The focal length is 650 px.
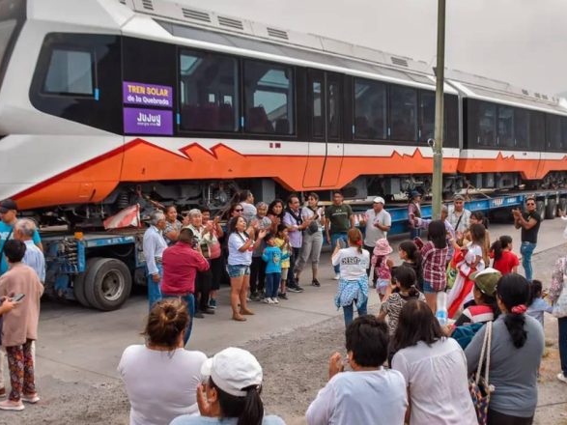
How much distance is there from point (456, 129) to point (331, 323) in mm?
11018

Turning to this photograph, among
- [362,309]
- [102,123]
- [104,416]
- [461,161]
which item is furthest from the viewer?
[461,161]

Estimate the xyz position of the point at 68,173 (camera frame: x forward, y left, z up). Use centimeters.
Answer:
(878, 292, 53)

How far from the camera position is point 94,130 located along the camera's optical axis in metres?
9.04

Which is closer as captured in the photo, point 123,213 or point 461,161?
point 123,213

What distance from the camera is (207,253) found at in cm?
945

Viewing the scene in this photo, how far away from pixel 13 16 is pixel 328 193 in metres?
7.37

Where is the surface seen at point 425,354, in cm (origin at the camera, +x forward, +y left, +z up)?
(342, -75, -75)

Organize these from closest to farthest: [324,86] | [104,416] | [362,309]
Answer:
[104,416] < [362,309] < [324,86]

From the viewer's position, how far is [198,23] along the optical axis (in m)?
11.0

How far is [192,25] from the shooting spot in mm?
10886

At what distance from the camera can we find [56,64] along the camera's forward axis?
8702 millimetres

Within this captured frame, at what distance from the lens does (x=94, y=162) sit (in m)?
9.07

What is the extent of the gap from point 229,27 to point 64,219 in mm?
4549

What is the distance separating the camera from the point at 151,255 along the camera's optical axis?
8.36m

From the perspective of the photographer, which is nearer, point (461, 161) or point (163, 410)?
point (163, 410)

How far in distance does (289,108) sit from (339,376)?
380 inches

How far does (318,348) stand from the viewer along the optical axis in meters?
7.47

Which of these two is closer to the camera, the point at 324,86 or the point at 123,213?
the point at 123,213

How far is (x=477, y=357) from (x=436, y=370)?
478 mm

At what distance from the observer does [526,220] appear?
1118 cm

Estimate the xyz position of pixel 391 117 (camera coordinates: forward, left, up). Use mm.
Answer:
(15178, -2525, 2221)

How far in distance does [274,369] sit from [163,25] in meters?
6.05
